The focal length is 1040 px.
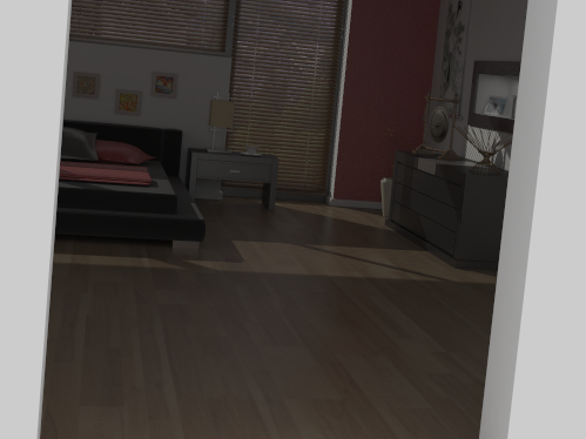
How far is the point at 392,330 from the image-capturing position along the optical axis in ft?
15.8

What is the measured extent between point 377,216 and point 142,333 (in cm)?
456

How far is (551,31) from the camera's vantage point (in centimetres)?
265

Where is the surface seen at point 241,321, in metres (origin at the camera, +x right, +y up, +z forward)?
(-0.23, -0.46, 4.77)

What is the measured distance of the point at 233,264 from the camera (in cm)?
609

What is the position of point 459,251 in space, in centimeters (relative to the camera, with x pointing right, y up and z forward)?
(107, -21, 661)

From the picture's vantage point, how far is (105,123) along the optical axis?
27.9 ft

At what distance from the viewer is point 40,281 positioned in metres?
2.51

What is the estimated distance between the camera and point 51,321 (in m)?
4.51

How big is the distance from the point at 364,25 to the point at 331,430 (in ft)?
20.0

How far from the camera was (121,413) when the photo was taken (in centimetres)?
343

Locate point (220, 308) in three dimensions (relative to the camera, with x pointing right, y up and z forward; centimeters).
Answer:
(-34, -42, 499)

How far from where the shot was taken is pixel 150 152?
8.58 m

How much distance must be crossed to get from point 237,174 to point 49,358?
15.1 ft

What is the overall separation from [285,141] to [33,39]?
6831 millimetres

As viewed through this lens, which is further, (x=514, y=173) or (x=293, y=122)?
(x=293, y=122)

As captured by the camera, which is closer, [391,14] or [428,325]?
[428,325]

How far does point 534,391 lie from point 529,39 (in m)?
0.96

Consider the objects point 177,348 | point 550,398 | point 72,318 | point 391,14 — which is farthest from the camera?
point 391,14

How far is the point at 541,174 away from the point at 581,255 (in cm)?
25

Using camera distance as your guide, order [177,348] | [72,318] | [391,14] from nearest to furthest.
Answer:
[177,348] < [72,318] < [391,14]

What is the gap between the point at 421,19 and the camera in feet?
29.8
